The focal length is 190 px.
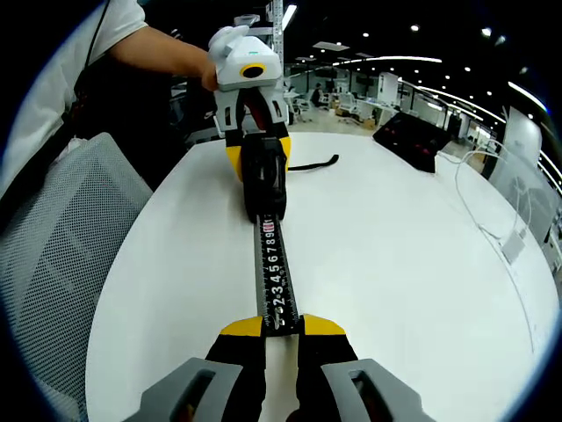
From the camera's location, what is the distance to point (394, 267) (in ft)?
0.517

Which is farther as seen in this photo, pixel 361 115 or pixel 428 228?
pixel 361 115

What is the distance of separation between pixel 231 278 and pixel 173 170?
1.026ft

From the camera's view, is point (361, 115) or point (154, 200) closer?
point (154, 200)

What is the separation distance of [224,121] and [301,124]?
3.608m

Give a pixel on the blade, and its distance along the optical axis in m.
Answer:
[273,273], 0.143 m

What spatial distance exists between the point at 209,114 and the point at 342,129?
9.839 feet

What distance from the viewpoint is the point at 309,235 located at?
0.192 meters

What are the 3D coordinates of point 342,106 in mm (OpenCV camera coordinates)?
(1480, -2954, 3867)

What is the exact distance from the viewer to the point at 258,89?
195 mm

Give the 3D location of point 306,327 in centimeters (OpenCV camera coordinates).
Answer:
(1.2, 5.5, 8.8)

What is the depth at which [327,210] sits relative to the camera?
0.221m

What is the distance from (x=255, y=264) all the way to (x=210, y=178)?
0.641 ft

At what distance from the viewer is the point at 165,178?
12.07 inches

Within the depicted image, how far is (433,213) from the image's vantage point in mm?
222

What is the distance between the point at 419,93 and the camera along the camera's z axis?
313.9 centimetres

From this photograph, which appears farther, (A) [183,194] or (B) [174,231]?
(A) [183,194]

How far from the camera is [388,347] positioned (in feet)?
0.335
